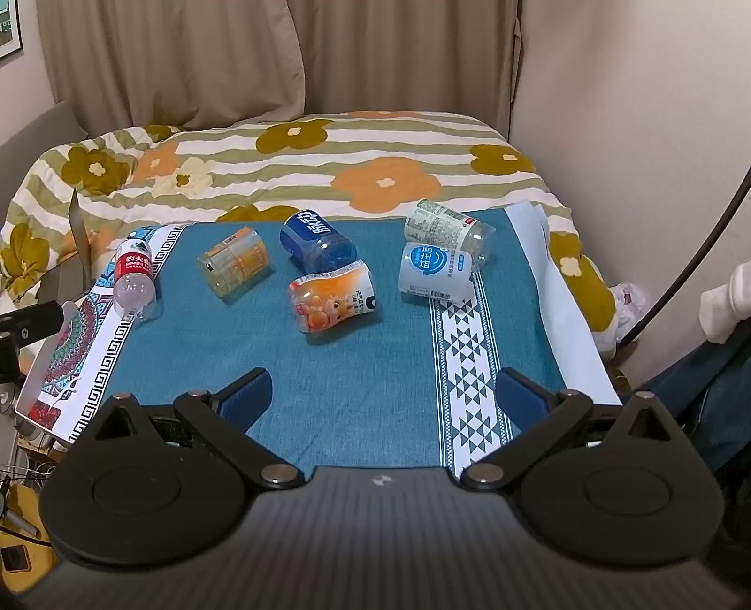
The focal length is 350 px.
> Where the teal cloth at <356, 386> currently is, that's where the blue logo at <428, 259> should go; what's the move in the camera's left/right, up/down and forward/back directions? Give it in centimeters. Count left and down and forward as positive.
[7.6, 12.9, -3.6]
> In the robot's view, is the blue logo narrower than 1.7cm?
No
